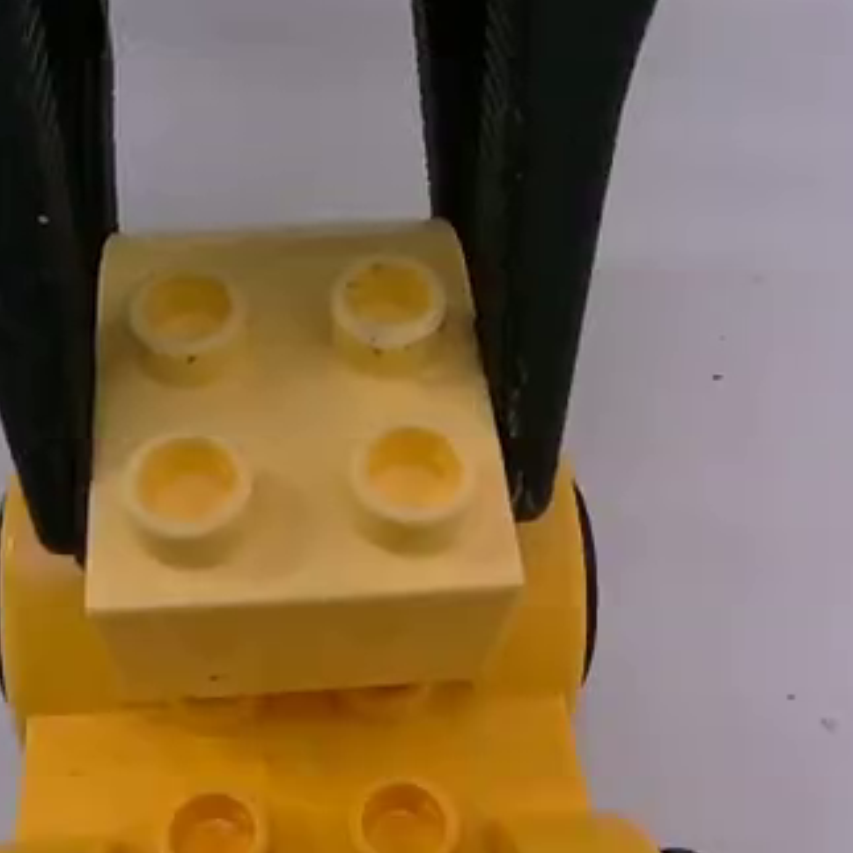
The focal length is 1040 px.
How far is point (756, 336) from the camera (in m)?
0.169
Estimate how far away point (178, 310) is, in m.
0.091
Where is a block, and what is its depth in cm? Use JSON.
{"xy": [302, 529], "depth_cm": 8.1}
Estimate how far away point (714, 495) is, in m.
0.147
